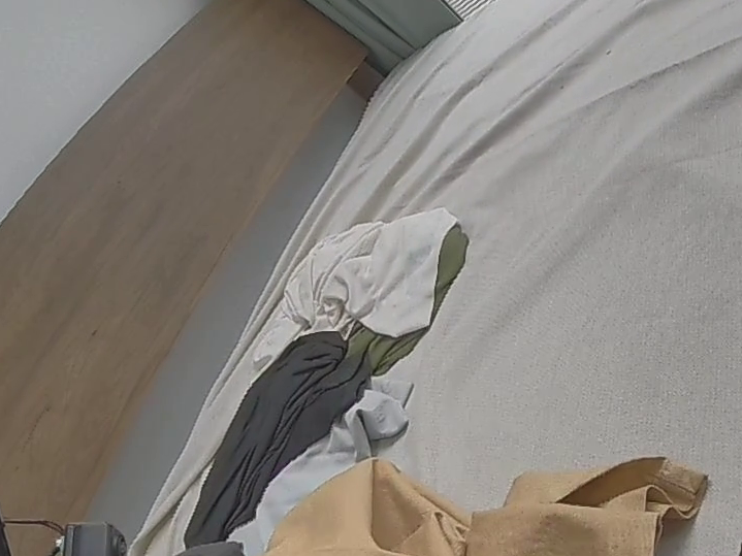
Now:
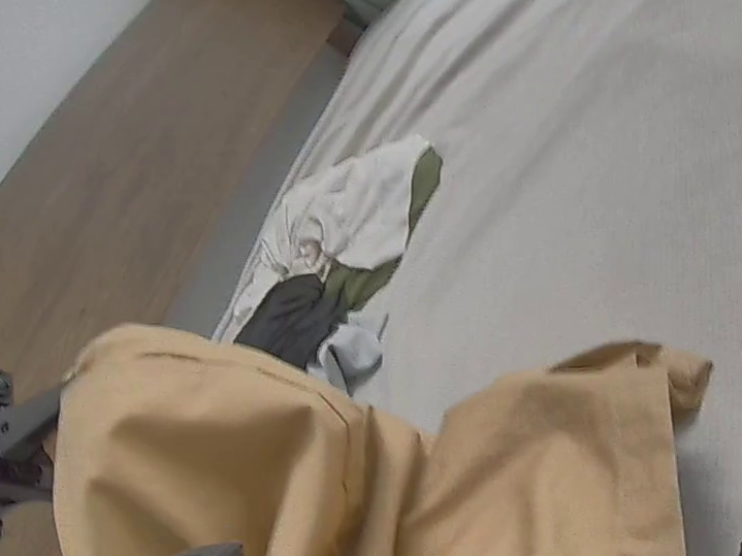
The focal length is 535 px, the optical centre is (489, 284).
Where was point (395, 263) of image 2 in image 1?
[420, 334]
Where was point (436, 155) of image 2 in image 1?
[462, 233]
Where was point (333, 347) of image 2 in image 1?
[361, 411]
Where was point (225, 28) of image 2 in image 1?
[250, 63]
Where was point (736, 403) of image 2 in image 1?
[727, 511]
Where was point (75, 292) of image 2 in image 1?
[88, 314]
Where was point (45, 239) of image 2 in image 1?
[62, 259]
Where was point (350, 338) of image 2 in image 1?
[376, 404]
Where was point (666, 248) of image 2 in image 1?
[678, 368]
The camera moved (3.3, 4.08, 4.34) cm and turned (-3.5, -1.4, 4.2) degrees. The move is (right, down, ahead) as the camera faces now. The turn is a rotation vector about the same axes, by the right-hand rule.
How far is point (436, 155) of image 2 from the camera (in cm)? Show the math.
In image 1: (462, 233)
Lens distortion: small
Without the rotation = (462, 233) rotated by (3.5, 1.4, -4.2) degrees = (470, 202)
Shift in y = 202 - 155 = 47 px
Pixels from centre = 202 - 284 = -82 px
Depth = (focal length * move down - pixels from centre * move ahead) / shift = (535 * 4.08 - (-82) * 4.34) / 47 = (2182.8 - (-355.88)) / 47 = 2538.68 / 47 = 54.0 cm
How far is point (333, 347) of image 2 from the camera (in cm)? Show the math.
In image 1: (361, 411)
Lens distortion: small
Without the rotation = (361, 411) rotated by (3.5, 1.4, -4.2) degrees = (385, 385)
Shift in x = 385 - 333 = 52 px
Pixels from centre = 385 - 489 = -104 px
Depth = (focal length * move right - pixels from centre * move ahead) / shift = (535 * 3.3 - (-104) * 4.34) / 52 = (1765.5 - (-451.36)) / 52 = 2216.86 / 52 = 42.6 cm
